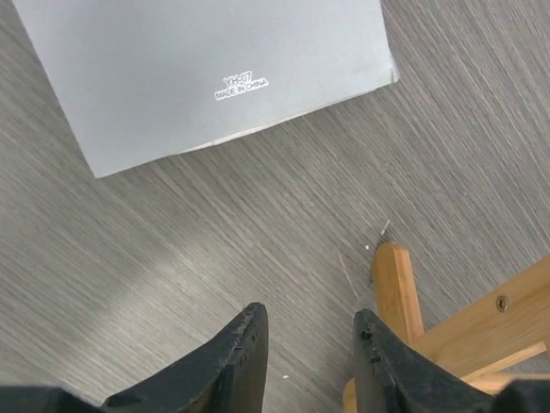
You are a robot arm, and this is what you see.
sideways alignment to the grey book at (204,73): left 1.9 inches
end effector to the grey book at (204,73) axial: 4.5 inches
